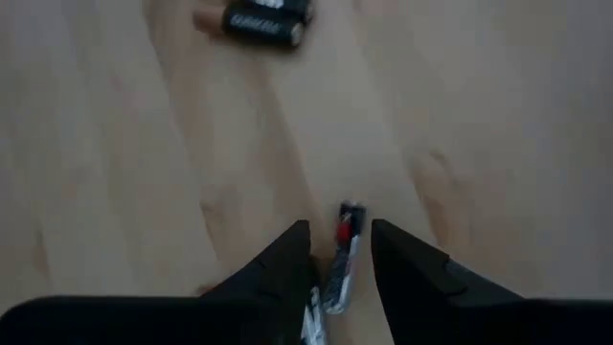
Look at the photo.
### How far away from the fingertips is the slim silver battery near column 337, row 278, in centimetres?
Estimated at 2.5 centimetres.

